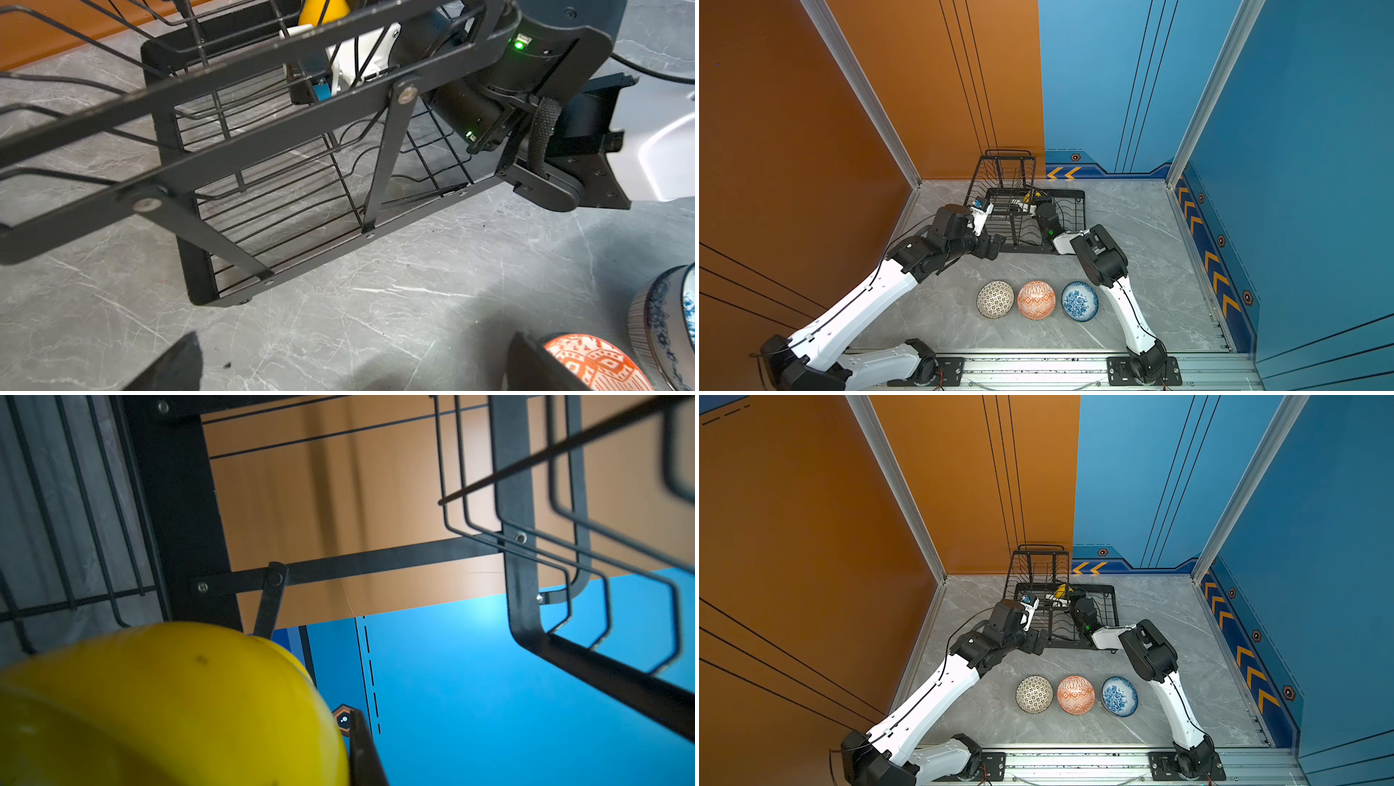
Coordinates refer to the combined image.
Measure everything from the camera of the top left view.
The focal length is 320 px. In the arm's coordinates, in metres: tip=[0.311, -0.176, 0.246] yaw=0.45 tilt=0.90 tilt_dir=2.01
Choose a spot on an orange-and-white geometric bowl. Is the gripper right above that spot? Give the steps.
Orange-and-white geometric bowl: at (610, 383)
Where the gripper would land: (352, 334)
Error right in the picture ~ 0.210 m
Error up in the picture ~ -0.034 m
Picture right, in the arm's axes = (cos(yaw), sin(yaw)) = (cos(0.45), sin(0.45)) = (0.900, 0.435)
Picture up, in the arm's axes = (-sin(yaw), cos(yaw)) = (-0.435, 0.900)
Move = error right * picture right + error up * picture up = 0.210 * (0.900, 0.435) + (-0.034) * (-0.435, 0.900) = (0.204, 0.061) m
Goal = tip + move = (0.311, -0.176) + (0.204, 0.061) = (0.515, -0.115) m
Length of the move = sqrt(0.204**2 + 0.061**2) = 0.213 m
Lined up (within 0.02 m)? 0.213 >= 0.02, so no
